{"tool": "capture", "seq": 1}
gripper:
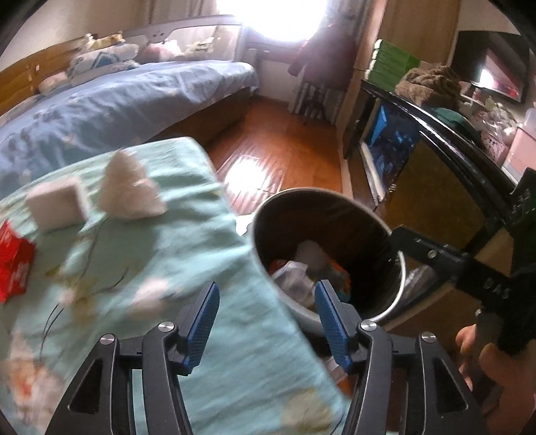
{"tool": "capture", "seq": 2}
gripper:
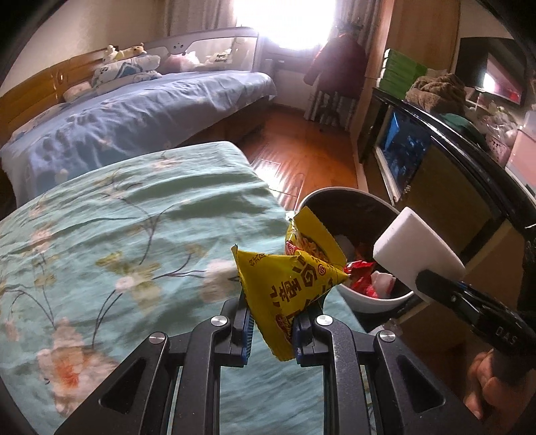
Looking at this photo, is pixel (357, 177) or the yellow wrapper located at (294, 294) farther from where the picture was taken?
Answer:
pixel (357, 177)
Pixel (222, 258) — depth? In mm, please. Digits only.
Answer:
180
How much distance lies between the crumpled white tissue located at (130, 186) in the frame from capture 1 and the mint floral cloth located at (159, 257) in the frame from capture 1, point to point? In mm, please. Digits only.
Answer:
70
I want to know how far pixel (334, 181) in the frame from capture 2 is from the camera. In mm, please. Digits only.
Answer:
1259
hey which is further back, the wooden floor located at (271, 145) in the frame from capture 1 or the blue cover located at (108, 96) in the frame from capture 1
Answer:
wooden floor
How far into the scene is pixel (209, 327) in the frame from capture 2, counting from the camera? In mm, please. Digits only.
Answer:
75
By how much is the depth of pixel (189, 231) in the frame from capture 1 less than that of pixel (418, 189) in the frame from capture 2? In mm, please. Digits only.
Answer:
285
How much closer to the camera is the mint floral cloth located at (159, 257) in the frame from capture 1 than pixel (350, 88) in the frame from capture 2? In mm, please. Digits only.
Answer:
1383
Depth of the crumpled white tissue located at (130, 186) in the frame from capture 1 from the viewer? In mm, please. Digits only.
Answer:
165
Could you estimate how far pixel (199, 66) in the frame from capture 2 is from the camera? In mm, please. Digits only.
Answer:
1418
